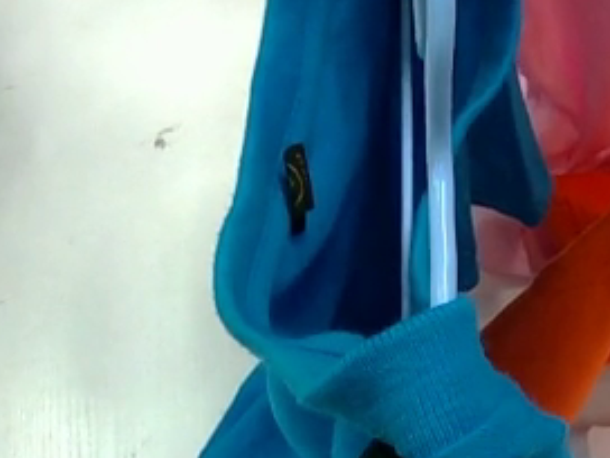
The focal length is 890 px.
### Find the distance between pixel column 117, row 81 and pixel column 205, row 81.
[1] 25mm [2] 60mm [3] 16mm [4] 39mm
2

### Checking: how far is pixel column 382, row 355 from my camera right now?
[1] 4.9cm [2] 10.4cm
2

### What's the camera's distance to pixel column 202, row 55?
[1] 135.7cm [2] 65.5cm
2

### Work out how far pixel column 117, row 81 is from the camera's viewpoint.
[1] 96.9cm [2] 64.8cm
2

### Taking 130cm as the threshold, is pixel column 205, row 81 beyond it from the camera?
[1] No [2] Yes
1

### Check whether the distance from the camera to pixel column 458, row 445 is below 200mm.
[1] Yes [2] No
1

